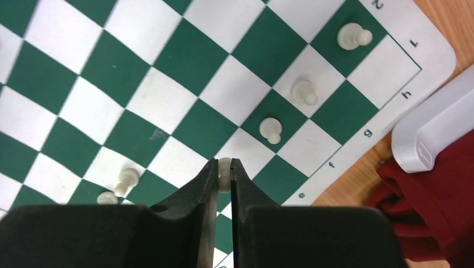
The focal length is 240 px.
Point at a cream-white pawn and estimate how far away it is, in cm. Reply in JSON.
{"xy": [107, 198], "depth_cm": 19.8}
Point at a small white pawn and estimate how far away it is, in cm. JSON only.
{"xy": [354, 36], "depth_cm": 14.1}
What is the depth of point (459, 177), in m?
0.155
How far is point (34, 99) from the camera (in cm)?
16.8
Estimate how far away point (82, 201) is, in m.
0.203
